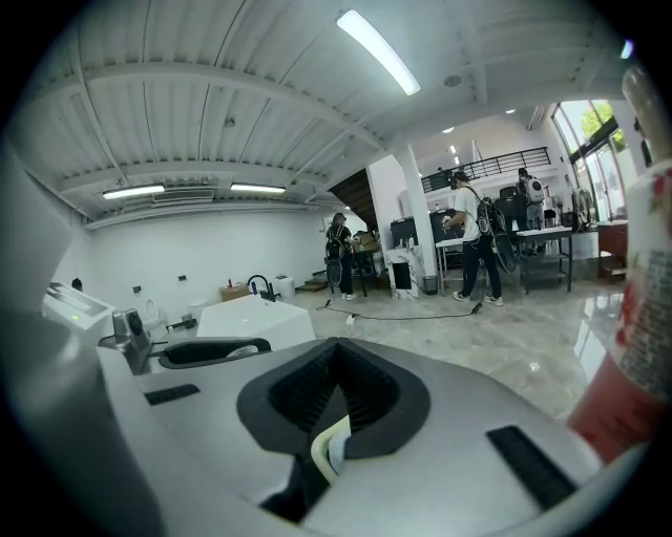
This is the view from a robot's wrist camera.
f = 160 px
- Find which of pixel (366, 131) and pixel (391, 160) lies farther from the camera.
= pixel (391, 160)
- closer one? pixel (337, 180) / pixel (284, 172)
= pixel (284, 172)
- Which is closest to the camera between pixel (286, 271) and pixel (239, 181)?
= pixel (239, 181)
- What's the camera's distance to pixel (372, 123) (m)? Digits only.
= 2.25
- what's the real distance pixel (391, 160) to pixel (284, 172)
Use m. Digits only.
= 3.06
